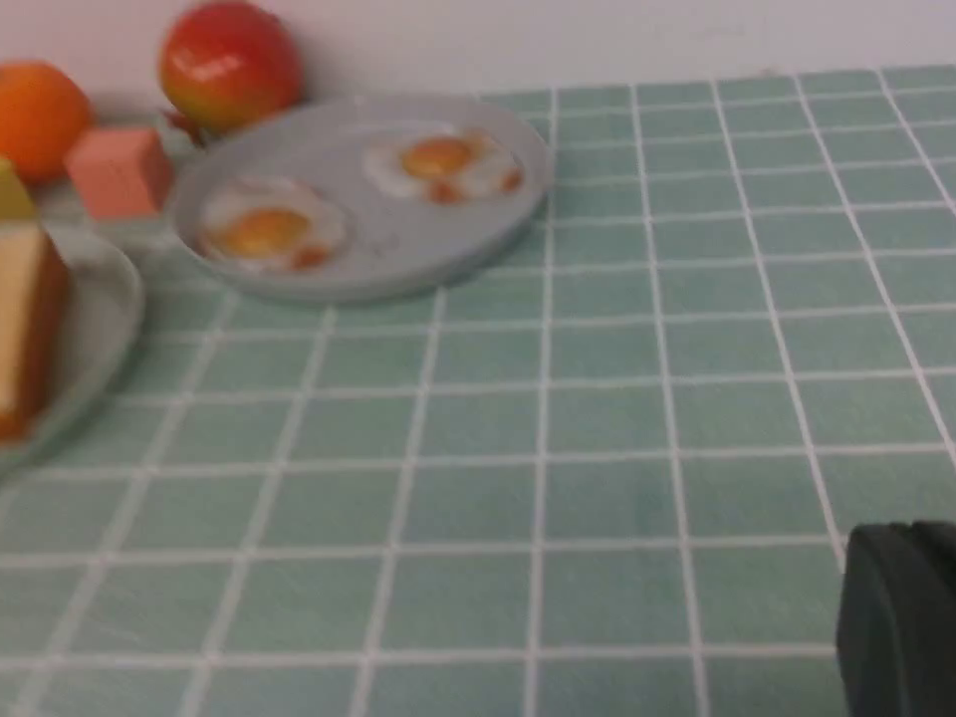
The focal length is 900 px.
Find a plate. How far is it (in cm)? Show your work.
Pixel: (421, 242)
Edge pixels: (167, 212), (549, 185)
Apparent span = sqrt((549 - 167)^2 + (212 - 185)^2) = 383 px
Physical span ≈ 18.8 cm
Depth = focal length * physical span / apparent span = 900 * 18.8 / 383 = 44.2 cm
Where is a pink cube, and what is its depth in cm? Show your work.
Pixel: (116, 162)
Edge pixels: (119, 127), (119, 218)
Apparent span = 218 - 127 = 91 px
Physical span ≈ 4.7 cm
Depth = focal length * physical span / apparent span = 900 * 4.7 / 91 = 46.5 cm
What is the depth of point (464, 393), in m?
0.355
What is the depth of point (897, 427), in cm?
32.8
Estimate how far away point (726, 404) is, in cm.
34.3
